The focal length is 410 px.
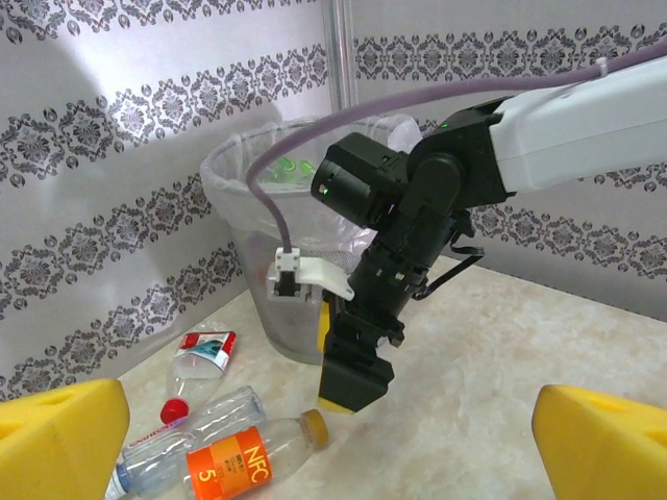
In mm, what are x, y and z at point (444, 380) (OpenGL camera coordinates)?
(154, -166, -534)

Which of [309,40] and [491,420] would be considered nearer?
[491,420]

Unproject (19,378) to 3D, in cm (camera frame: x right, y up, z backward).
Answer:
(-38.1, -15.5, -50.2)

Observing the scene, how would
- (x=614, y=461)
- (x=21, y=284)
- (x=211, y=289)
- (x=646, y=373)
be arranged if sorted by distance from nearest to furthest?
(x=614, y=461) < (x=21, y=284) < (x=646, y=373) < (x=211, y=289)

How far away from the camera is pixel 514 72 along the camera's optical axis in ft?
1.935

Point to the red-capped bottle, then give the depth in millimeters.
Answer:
(198, 359), 565 millimeters

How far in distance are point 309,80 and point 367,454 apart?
0.606 meters

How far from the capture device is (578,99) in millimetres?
223

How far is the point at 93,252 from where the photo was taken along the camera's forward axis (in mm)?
531

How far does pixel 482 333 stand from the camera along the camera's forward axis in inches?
23.53

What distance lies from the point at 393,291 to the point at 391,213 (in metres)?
0.067

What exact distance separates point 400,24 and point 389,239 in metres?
0.498

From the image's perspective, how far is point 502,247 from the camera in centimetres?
73.7

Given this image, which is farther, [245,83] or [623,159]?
[245,83]

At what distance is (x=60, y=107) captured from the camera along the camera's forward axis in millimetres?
462

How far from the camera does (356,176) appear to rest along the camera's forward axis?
32.9 centimetres

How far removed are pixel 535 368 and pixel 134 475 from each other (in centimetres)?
49.6

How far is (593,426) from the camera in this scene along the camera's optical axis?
7.5 centimetres
